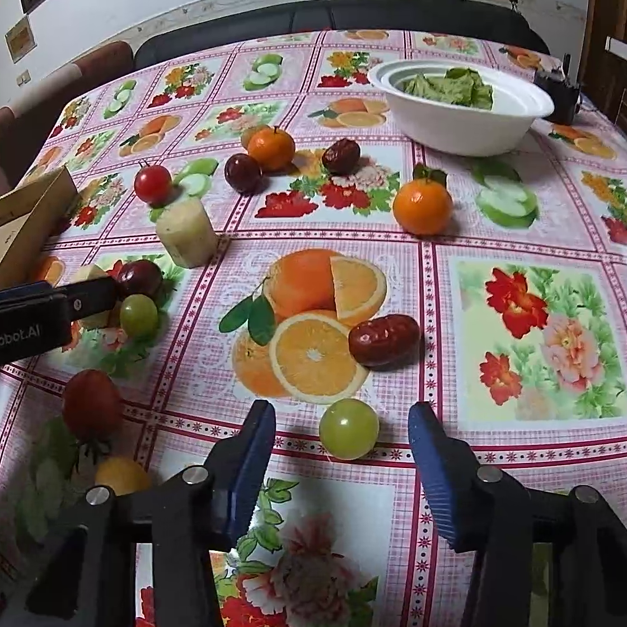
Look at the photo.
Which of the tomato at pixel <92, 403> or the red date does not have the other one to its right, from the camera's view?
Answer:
The red date.
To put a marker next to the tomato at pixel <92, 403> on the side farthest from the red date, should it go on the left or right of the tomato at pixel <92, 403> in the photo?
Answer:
Left.
